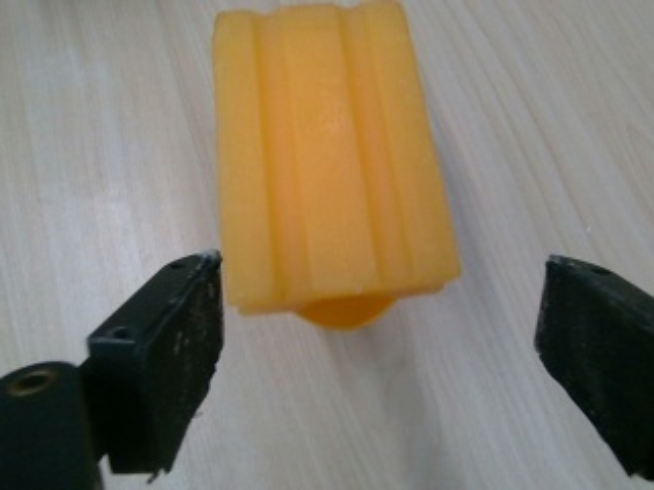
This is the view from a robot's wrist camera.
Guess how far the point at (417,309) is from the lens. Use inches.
8.5

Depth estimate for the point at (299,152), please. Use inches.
5.7

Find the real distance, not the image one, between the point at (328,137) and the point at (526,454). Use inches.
6.6

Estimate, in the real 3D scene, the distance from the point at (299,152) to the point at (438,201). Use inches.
1.9

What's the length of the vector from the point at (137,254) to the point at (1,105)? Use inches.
4.8

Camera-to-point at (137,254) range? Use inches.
8.8

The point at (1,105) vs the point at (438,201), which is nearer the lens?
point at (438,201)

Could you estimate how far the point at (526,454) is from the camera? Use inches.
7.8

